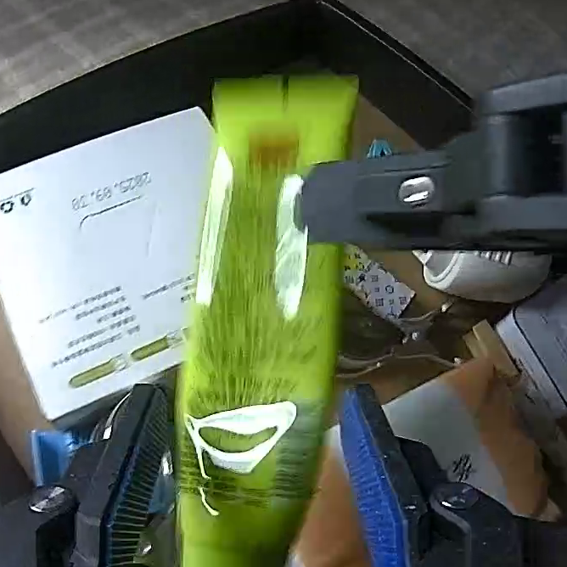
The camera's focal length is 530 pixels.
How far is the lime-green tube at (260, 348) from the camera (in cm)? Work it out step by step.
Physical size ≈ 3.6 cm
Endpoints: (185, 342), (337, 355)
Size in pixels = √((337 - 185)² + (355 - 342)²) = 153 px
Depth = focal length · physical size / size in pixels = 530 · 3.6 / 153 = 12.5 cm
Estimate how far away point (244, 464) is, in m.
0.115
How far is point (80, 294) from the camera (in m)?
0.205
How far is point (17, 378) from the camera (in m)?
0.220
